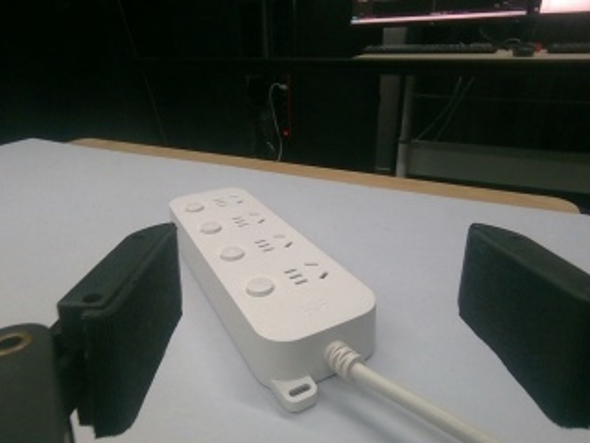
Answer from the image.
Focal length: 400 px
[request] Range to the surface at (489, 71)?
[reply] roughly 105 centimeters
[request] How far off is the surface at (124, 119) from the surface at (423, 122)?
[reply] roughly 135 centimeters
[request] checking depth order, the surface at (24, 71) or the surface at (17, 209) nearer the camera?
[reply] the surface at (17, 209)
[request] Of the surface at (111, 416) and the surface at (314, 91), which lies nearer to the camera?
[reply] the surface at (111, 416)
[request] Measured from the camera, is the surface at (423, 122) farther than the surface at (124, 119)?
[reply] yes
